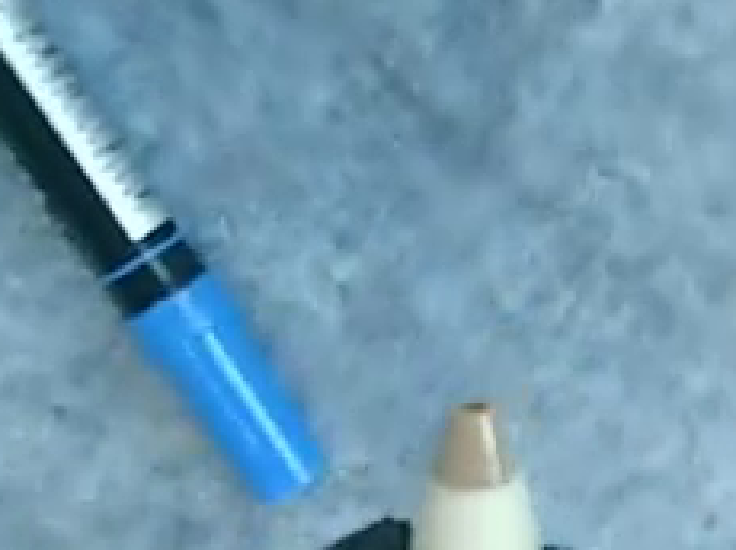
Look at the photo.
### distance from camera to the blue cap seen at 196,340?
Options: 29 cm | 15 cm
15 cm

